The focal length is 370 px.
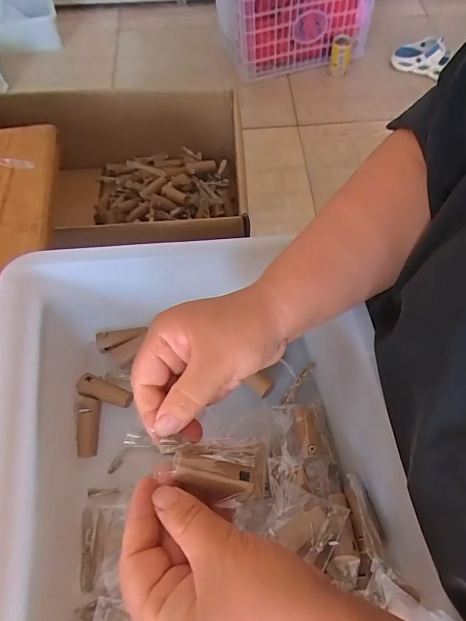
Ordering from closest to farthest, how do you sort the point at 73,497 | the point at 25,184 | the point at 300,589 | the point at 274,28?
1. the point at 300,589
2. the point at 73,497
3. the point at 25,184
4. the point at 274,28

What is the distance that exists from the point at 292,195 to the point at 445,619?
1.017m

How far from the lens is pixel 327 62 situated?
139.8cm

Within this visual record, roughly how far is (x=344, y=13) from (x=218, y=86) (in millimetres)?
496

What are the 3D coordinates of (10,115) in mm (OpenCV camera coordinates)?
(-351, -307, 680)

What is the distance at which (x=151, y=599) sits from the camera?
0.160 meters

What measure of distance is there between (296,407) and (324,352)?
0.210 feet

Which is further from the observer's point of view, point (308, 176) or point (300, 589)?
point (308, 176)

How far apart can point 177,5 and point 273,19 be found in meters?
0.569

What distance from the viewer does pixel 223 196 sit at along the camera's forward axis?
66.1cm

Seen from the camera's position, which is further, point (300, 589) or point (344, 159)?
point (344, 159)

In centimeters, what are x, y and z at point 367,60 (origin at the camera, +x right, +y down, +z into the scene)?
(49.6, -89.3, 139.5)

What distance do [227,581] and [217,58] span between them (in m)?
1.647

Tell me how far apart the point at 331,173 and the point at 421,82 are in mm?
577

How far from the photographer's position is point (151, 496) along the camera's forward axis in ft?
0.661

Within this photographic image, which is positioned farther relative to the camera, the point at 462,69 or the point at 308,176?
the point at 308,176

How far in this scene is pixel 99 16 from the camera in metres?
1.566

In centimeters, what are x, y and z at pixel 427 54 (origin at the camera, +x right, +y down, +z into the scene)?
(67.1, -86.3, 129.2)

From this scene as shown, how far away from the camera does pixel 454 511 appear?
16.7cm

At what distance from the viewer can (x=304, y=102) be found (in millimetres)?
1297

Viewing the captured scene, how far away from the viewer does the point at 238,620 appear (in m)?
0.143

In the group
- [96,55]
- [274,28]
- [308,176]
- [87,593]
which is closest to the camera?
[87,593]

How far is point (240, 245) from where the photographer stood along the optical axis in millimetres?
341
